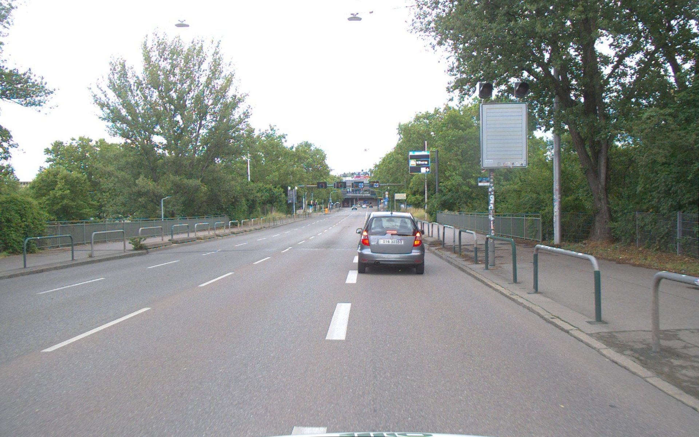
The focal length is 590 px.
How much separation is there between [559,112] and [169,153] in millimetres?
40048

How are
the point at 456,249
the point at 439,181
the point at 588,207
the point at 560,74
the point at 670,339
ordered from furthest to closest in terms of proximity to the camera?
the point at 439,181 → the point at 588,207 → the point at 456,249 → the point at 560,74 → the point at 670,339

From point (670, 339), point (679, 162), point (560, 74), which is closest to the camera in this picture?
point (670, 339)

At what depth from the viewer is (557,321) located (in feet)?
27.4

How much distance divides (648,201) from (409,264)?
906cm

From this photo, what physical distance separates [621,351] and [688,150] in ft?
39.9

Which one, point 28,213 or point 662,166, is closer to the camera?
point 662,166

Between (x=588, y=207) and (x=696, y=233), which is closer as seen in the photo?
(x=696, y=233)

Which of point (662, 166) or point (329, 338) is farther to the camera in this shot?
point (662, 166)

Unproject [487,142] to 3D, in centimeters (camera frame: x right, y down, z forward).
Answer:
(363, -188, 1611)

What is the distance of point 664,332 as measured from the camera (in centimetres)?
723

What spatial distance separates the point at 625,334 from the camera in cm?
722

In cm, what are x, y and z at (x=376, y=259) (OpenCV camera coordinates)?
(52, 103, 1429)

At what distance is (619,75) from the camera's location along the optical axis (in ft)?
66.0

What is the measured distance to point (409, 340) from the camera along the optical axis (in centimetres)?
711

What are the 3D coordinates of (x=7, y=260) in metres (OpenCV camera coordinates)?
(-12.11, 1.52, 20.47)

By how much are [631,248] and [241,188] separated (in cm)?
4798

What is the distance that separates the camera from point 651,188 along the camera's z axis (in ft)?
57.6

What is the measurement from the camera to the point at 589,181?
21548 mm

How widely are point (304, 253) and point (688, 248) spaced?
13.1m

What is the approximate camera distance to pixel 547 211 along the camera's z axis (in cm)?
2443

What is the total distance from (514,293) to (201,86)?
55.0 metres

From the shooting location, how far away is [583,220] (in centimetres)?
2320
